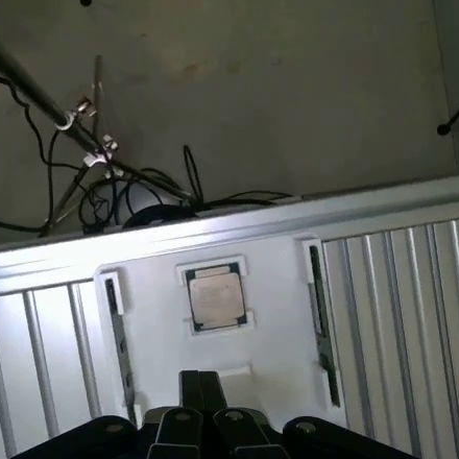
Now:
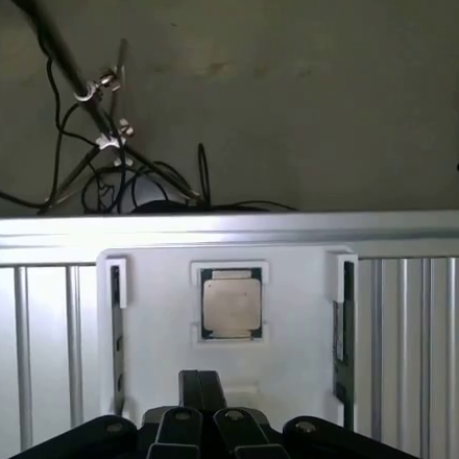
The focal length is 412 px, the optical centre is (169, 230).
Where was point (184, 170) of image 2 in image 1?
[172, 173]
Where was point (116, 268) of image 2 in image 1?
[110, 281]
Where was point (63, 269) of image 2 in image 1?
[65, 288]
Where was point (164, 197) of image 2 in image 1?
[158, 202]
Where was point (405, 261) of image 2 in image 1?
[367, 237]
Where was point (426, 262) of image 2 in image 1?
[386, 235]
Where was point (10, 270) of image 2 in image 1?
[19, 295]
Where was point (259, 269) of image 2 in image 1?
[236, 264]
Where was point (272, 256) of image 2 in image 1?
[247, 250]
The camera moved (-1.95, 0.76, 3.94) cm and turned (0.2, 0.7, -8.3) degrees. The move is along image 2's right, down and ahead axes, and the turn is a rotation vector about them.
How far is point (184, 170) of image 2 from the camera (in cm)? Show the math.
Match in image 1: (172, 173)
Lens distortion: small
Without the rotation = (172, 173) rotated by (-0.2, -0.7, 8.3) degrees = (175, 175)
Disparity in x = 175 − 184 = -9 px, too small to triangulate
Depth by eye ≈ 115.4 cm
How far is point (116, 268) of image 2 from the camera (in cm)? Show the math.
Match in image 1: (110, 281)
Lens distortion: small
Without the rotation = (110, 281) rotated by (-0.2, -0.7, 8.3) degrees = (98, 273)
Disparity in x = 98 − 116 = -18 px
Pixels from centre = 98 − 169 = -71 px
Depth = (focal length × move right − pixels from centre × move ahead) ÷ disparity = (412 × (-1.95) − (-71) × 3.94) ÷ (-18) = (-803.4 − (-279.74)) ÷ (-18) = -523.66 ÷ (-18) = 29.1 cm
